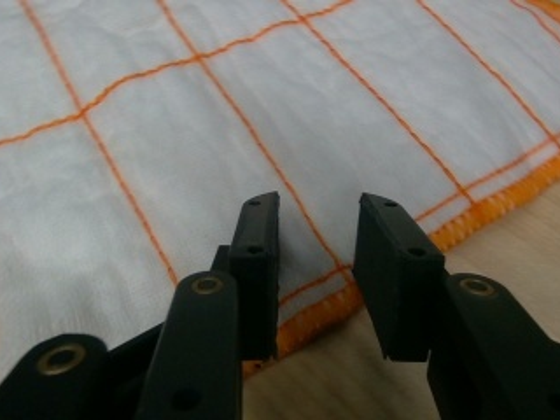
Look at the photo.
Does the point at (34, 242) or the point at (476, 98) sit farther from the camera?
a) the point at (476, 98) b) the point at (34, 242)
a
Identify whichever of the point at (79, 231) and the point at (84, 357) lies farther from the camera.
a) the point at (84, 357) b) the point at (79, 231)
b
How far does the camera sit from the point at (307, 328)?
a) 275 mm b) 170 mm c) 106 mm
c
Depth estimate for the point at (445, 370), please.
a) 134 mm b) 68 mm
b
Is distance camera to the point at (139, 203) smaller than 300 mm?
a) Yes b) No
a
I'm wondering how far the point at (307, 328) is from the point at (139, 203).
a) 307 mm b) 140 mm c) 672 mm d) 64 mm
d
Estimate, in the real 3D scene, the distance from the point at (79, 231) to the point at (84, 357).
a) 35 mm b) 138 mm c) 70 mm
c
